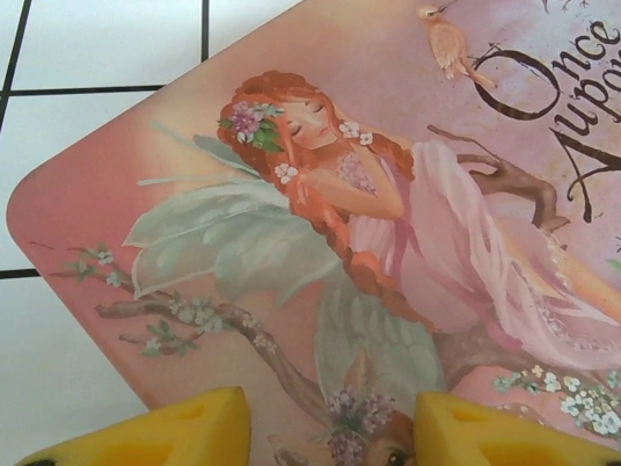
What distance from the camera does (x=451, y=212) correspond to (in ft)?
0.361

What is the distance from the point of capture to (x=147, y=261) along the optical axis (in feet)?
0.342

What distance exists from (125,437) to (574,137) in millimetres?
126

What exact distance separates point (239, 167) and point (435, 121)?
53 mm

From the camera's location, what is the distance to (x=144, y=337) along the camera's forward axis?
0.319ft

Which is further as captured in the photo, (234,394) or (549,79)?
(549,79)

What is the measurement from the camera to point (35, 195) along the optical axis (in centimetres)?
11.2

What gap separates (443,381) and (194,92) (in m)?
0.096

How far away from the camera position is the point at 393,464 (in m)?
0.086

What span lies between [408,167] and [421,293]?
0.033 m

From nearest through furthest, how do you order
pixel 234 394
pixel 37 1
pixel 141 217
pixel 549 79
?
1. pixel 234 394
2. pixel 141 217
3. pixel 549 79
4. pixel 37 1

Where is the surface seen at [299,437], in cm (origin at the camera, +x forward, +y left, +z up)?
(8.8, 0.2, -4.0)

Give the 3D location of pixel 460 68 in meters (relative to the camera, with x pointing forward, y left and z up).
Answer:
(0.131, -0.043, 0.047)

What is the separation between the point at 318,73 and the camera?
0.129m

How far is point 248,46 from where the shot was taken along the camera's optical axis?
0.134 meters

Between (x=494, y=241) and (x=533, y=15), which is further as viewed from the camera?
(x=533, y=15)

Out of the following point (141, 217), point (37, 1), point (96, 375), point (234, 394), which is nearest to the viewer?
point (234, 394)

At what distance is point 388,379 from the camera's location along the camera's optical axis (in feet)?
0.305

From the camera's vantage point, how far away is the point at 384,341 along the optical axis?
0.317ft

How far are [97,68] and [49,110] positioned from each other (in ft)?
0.109

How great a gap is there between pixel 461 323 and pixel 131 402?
0.132 metres

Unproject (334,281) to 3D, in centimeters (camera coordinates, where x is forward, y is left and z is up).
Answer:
(10.3, -0.5, -1.1)

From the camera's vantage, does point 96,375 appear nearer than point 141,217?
No
